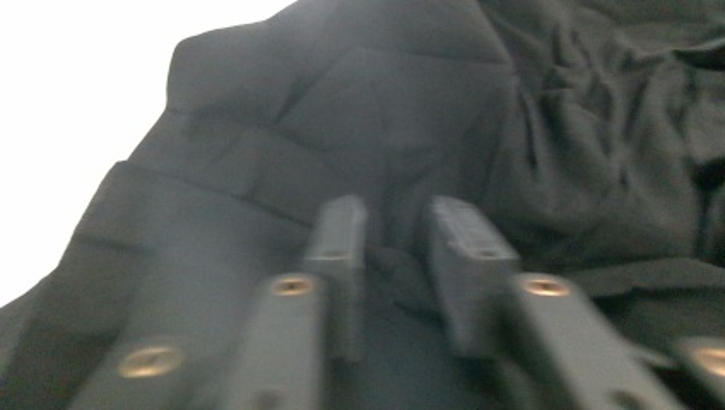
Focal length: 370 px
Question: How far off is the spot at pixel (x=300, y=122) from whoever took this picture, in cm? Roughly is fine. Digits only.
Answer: 15

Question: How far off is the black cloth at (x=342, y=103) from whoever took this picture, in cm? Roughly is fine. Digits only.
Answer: 15

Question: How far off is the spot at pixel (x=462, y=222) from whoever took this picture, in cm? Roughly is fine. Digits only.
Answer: 9

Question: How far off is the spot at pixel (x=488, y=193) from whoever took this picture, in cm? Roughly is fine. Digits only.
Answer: 13

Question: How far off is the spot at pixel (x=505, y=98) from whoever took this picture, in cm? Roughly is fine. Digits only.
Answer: 15

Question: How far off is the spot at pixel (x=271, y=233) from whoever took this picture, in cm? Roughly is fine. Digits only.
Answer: 12

